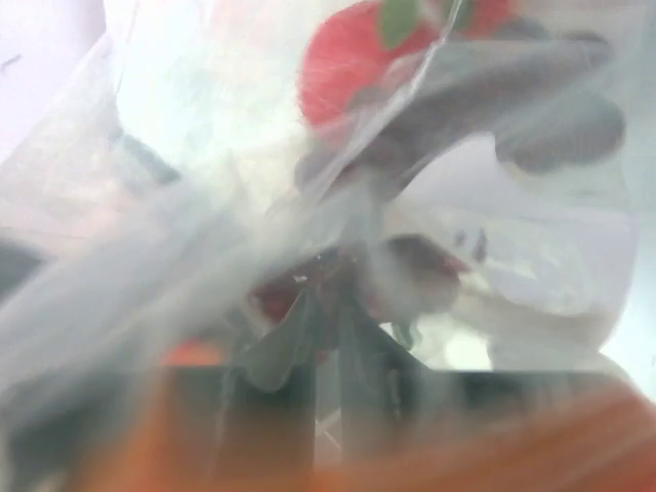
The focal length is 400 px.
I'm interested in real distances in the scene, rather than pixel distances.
1. Distance, the spot at pixel (490, 413) to the spot at pixel (91, 477)? Roughly is fine.
30 millimetres
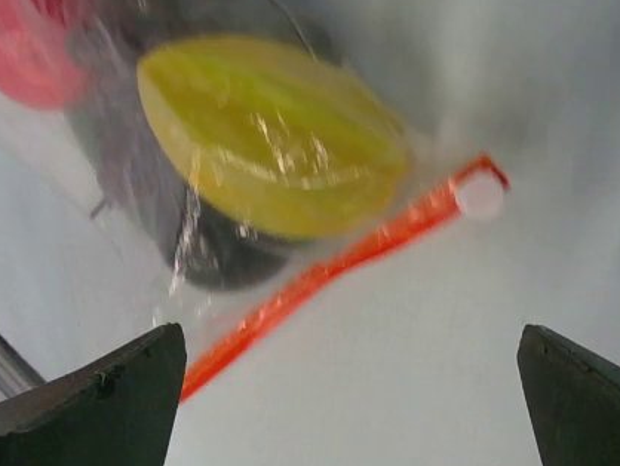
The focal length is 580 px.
2. Distance, the spot at pixel (282, 448) to the white slider at (478, 190)? Roughly is fine.
210 millimetres
